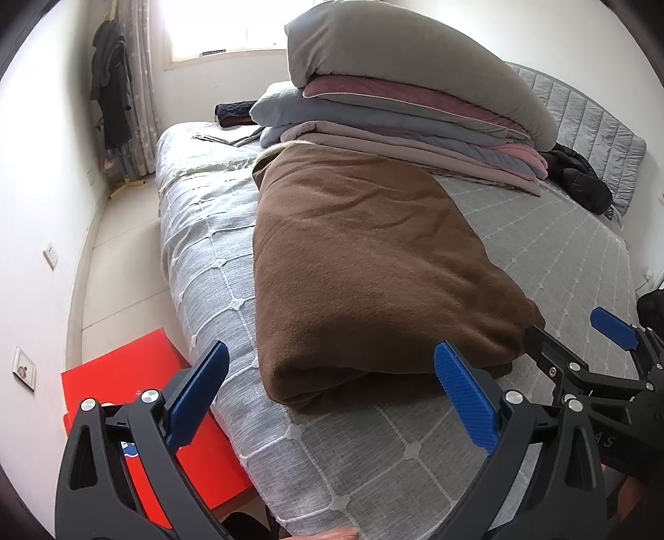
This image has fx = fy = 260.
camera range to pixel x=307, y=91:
46.7 centimetres
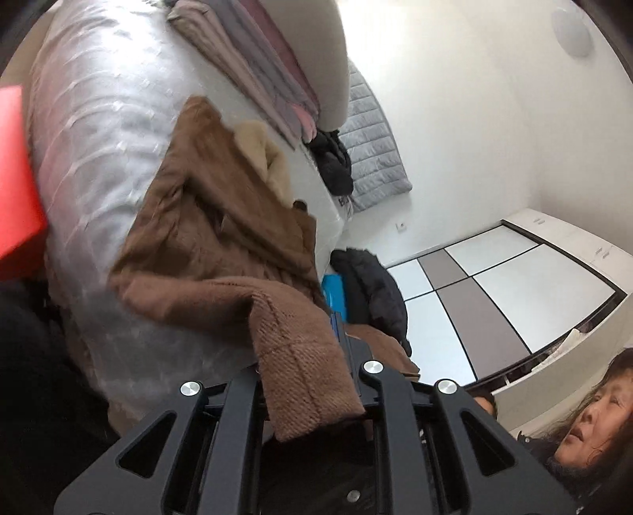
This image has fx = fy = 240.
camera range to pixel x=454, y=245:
228.4 centimetres
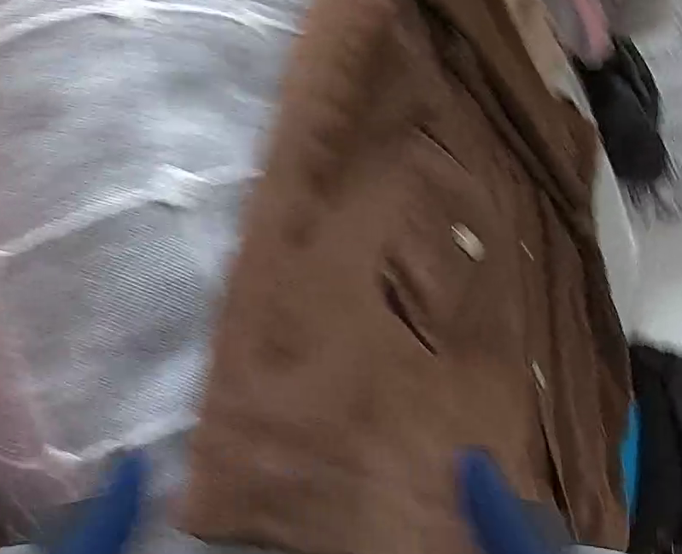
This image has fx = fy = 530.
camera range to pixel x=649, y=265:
200.0 centimetres
